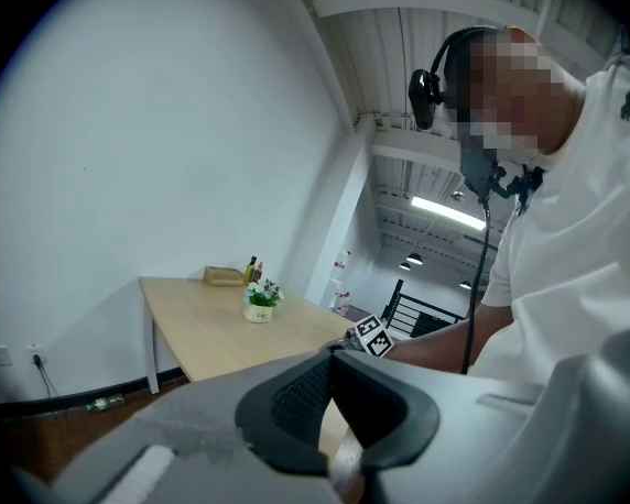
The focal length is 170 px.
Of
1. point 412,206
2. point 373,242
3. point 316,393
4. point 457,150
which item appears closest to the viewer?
point 316,393

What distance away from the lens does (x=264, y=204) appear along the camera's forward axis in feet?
3.88

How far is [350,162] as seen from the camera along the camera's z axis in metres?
1.64

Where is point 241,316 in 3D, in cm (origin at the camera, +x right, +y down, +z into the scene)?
(-32.7, 28.1, 67.6)

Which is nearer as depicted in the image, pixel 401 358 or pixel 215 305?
pixel 401 358

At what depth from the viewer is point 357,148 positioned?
164.0 centimetres

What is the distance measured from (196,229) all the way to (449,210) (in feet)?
9.08

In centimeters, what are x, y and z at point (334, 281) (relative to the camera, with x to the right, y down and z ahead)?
(26.6, 40.5, 226.3)

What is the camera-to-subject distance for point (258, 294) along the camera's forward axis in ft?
2.14

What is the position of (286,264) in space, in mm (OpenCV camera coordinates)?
(-279, 125, 1639)

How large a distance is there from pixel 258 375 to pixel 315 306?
117.4cm

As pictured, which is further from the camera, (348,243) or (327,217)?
(348,243)

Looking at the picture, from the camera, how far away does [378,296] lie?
4.16 metres

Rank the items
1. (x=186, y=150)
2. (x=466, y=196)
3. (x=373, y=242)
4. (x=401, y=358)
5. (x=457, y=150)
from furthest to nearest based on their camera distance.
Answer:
(x=373, y=242)
(x=466, y=196)
(x=457, y=150)
(x=186, y=150)
(x=401, y=358)

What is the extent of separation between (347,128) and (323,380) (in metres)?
2.19

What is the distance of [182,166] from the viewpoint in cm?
64.4

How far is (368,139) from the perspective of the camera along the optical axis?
5.641 ft

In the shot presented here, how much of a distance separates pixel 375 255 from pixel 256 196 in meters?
4.02

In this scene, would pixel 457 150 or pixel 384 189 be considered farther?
pixel 384 189

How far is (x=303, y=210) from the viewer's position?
1.60 metres

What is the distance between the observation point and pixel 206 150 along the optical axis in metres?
0.71

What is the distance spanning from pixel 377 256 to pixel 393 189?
187.7cm

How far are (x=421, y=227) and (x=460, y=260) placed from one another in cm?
141.9
